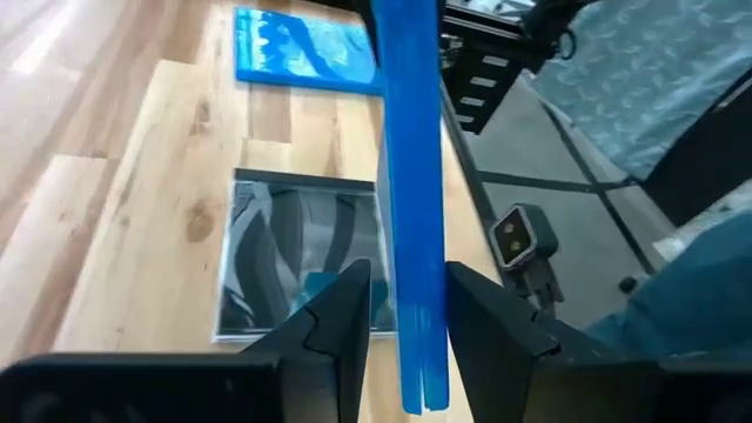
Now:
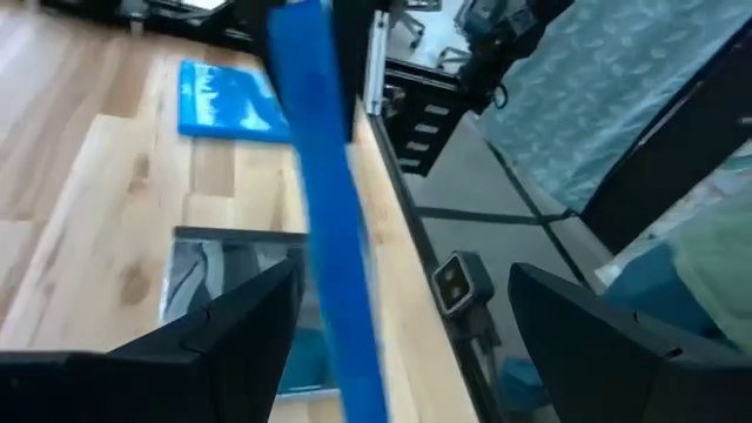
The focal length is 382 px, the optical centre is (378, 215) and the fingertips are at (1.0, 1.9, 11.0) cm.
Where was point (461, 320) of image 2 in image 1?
[518, 275]
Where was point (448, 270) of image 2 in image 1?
[508, 224]
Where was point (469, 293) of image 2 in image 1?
[531, 246]
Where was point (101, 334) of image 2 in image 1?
[172, 267]
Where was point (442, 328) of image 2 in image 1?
[500, 282]
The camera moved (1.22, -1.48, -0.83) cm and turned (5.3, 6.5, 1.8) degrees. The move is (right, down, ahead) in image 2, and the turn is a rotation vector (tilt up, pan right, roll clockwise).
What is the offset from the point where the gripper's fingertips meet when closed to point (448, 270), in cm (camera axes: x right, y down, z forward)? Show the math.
In image 1: (508, 224)
Lens distortion: small
Corrected for the turn = (508, 224) rotated by (-5.3, -6.5, -1.8) degrees = (463, 255)
Parallax in x = 463 - 448 = 15 px
Pixels from centre = 463 - 378 = 85 px
Depth = (focal length * move right - pixels from centre * move ahead) / parallax = (382 * 1.22 - 85 * (-0.83)) / 15 = (466.04 - (-70.55)) / 15 = 536.59 / 15 = 35.8 cm
Right of the camera = (x - centre x) * depth / focal length = (448 - 378) * 35.8 / 382 = 6.6 cm
Down from the camera = (y - centre y) * depth / focal length = (270 - 215) * 35.8 / 382 = 5.2 cm
From the fingertips = (right, down, depth) - fingertips = (6.6, 5.2, 35.8) - (1.0, 1.9, 11.0) = (5.6, 3.3, 24.8) cm
Would the fingertips close on that exact spot? no
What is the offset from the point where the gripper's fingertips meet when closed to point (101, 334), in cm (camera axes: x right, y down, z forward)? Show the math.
In image 1: (172, 267)
Lens distortion: small, but the parallax is too slight for a reliable depth
Depth by eye ~ 24.6 cm
Right of the camera ~ -18.1 cm
Down from the camera ~ 7.8 cm
From the fingertips = (right, down, depth) - fingertips = (-18.1, 7.8, 24.6) - (1.0, 1.9, 11.0) = (-19.1, 5.9, 13.6) cm
Would the fingertips close on that exact spot? no
